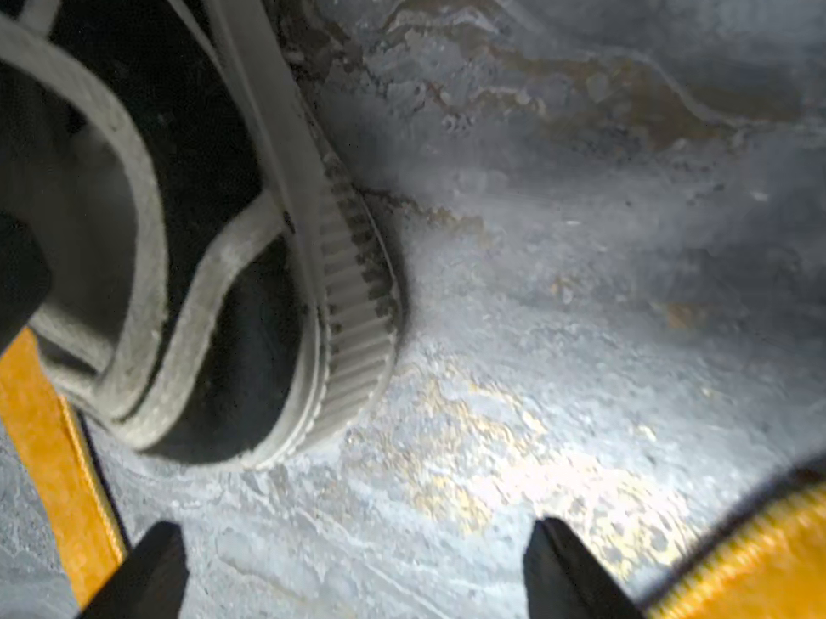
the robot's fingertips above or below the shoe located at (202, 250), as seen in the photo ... below
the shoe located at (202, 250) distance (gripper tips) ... 7 cm
